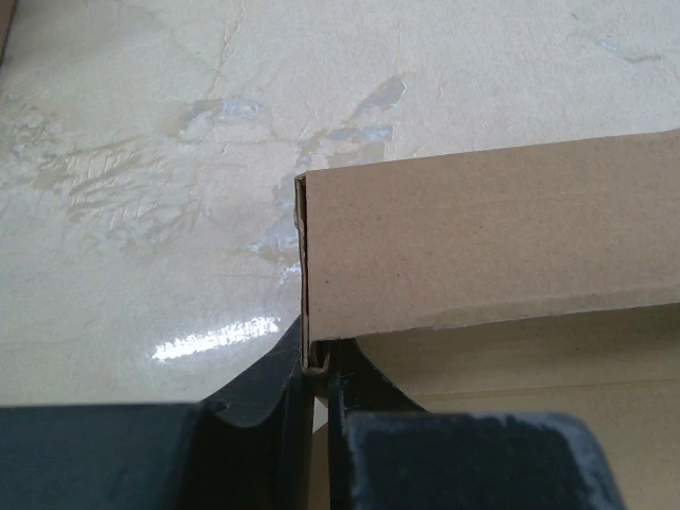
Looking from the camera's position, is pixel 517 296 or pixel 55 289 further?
pixel 55 289

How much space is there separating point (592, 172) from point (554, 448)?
3.63 inches

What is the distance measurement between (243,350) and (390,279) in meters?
0.119

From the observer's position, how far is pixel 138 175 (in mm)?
212

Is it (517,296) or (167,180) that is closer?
(517,296)

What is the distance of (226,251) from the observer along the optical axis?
20.0 centimetres

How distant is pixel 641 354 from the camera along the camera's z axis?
6.82 inches

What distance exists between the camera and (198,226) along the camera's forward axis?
0.668ft

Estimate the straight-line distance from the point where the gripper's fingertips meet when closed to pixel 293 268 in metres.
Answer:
0.054

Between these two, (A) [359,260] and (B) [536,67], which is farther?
(B) [536,67]

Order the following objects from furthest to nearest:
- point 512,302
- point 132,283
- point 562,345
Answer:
point 132,283
point 562,345
point 512,302

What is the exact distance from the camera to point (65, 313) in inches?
7.81

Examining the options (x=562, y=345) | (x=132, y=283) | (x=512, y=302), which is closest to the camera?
(x=512, y=302)

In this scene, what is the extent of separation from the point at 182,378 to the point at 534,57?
0.235 meters

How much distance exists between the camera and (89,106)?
0.733ft

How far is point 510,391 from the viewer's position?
0.175 m

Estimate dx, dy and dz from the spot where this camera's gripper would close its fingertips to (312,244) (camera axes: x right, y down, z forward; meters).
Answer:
(0.000, -0.028, -0.049)

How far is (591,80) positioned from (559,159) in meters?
0.139

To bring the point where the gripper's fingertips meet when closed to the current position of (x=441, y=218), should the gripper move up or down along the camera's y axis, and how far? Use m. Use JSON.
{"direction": "up", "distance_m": 0.034}

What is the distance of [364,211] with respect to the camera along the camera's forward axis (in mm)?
102

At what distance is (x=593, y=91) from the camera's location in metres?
0.205

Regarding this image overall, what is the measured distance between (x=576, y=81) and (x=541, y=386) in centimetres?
15.1

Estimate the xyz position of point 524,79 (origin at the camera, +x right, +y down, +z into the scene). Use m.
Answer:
(0.090, -0.091, 0.209)

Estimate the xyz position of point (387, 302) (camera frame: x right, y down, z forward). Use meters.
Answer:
(0.009, 0.009, 0.089)

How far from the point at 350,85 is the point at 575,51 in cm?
11.7

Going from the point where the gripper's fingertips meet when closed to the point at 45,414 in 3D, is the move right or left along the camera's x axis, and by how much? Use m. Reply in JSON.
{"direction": "left", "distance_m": 0.016}

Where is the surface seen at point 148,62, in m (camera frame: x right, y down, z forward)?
(-0.110, -0.109, 0.227)
